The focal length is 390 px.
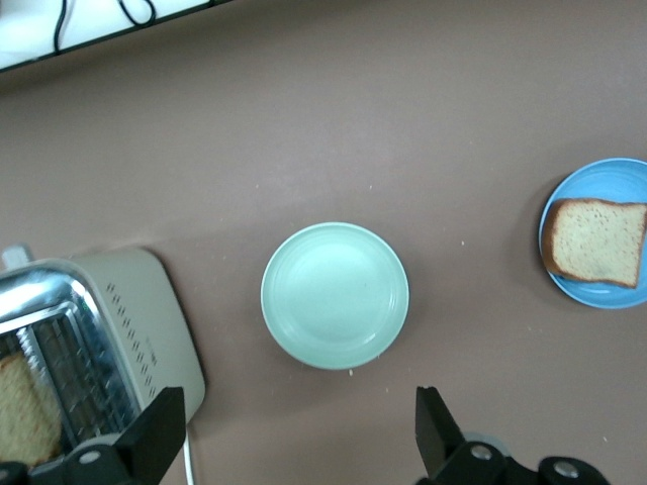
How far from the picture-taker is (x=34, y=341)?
377 millimetres

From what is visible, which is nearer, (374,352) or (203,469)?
(374,352)

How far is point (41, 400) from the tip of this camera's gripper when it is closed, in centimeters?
36.3

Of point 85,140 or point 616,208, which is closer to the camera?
point 616,208

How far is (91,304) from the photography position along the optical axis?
0.37 meters

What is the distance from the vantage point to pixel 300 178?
0.54 m

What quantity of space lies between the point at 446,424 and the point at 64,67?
644 mm

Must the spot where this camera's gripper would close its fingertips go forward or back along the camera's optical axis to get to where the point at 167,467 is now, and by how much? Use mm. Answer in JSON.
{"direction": "back", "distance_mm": 30}

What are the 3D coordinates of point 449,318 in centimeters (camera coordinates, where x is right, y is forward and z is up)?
(17.2, 54.7, -10.1)

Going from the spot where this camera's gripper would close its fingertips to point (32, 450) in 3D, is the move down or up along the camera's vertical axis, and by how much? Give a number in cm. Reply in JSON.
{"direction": "down", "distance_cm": 13.2}

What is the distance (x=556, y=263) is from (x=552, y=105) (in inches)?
8.39

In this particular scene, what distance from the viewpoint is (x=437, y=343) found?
0.55 m

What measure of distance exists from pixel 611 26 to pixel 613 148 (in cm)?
15.7

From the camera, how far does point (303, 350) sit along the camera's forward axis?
21.28 inches

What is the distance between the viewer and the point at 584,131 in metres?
0.52

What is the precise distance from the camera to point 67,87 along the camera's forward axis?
532 mm

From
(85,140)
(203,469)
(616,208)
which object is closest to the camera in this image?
(616,208)

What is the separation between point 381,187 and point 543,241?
0.727 feet

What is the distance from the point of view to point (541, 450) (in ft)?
1.83

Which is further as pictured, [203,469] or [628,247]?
[203,469]

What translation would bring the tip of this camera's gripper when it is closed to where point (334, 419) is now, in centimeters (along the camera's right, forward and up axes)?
(2.1, 39.9, -18.8)

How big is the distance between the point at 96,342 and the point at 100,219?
237mm

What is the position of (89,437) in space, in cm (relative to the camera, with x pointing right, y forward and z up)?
(-24.2, 39.5, -19.4)

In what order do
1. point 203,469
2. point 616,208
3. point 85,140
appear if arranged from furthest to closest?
point 203,469 → point 85,140 → point 616,208

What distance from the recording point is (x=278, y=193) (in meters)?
0.54

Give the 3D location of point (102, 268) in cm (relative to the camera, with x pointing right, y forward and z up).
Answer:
(-23.7, 41.2, -2.3)

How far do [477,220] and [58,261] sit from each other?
49.7 centimetres
